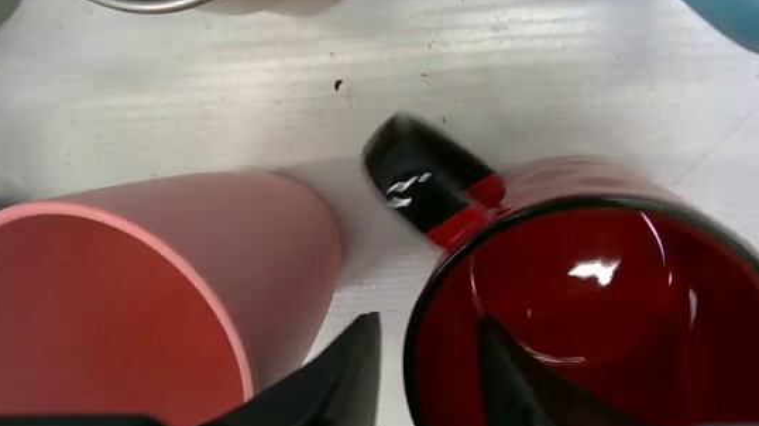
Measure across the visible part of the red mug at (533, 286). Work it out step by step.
Actual span ~ 6.9 cm
Edge pixels: (409, 323), (726, 229)
Apparent span = sqrt((726 - 409)**2 + (323 - 229)**2) = 331 px
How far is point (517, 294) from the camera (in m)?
0.20
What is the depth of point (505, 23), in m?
0.18
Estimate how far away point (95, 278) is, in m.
0.16
